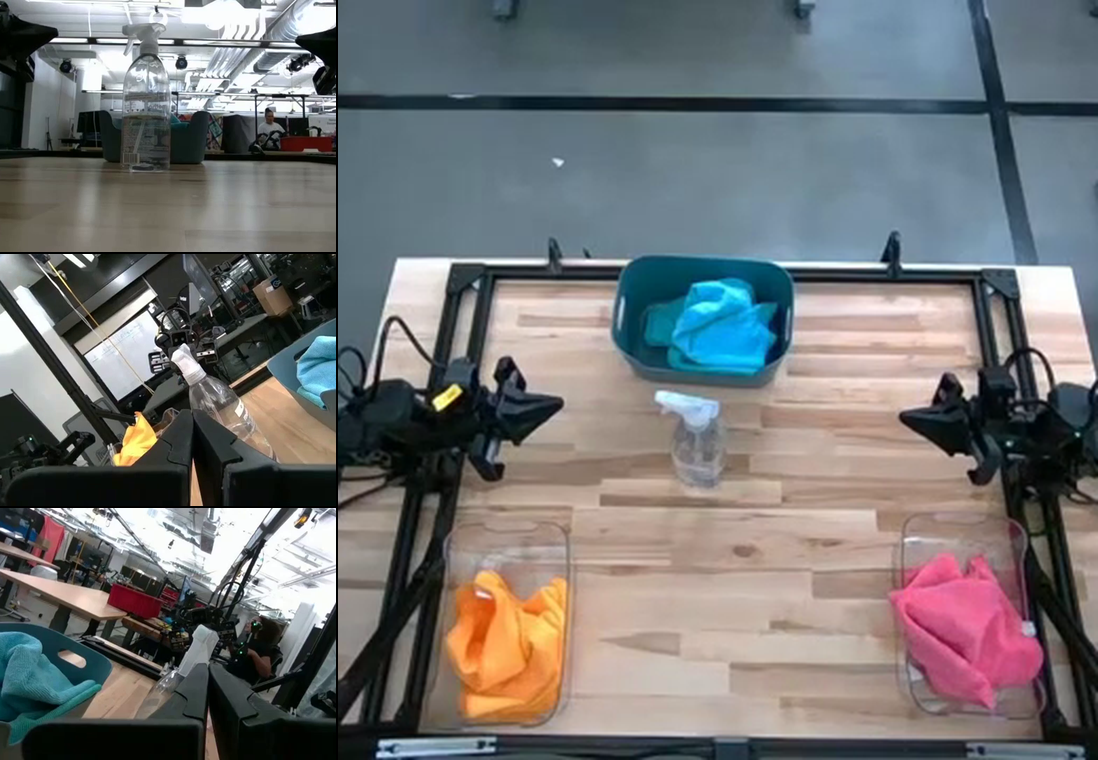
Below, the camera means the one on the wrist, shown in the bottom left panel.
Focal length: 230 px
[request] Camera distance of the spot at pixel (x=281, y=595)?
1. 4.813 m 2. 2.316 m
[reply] 1
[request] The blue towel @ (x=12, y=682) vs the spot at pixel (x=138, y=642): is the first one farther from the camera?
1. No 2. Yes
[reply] 1
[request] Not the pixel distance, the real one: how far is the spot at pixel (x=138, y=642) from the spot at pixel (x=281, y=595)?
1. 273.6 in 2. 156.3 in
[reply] 2
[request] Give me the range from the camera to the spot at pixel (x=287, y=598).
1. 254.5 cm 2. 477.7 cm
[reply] 2
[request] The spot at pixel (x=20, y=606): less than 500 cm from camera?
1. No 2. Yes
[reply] 2
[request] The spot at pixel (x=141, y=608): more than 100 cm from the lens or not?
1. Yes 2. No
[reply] 1
